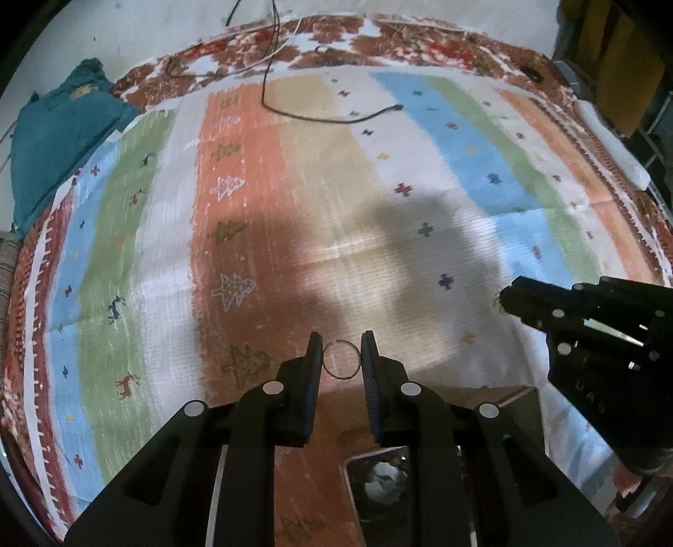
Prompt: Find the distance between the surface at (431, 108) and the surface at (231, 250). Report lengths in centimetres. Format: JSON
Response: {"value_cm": 38.3}

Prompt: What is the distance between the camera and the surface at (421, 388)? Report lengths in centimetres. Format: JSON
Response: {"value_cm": 7.7}

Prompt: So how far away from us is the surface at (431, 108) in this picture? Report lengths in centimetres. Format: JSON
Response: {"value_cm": 34.7}

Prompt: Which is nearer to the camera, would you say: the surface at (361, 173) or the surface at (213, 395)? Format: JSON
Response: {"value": "surface at (213, 395)"}

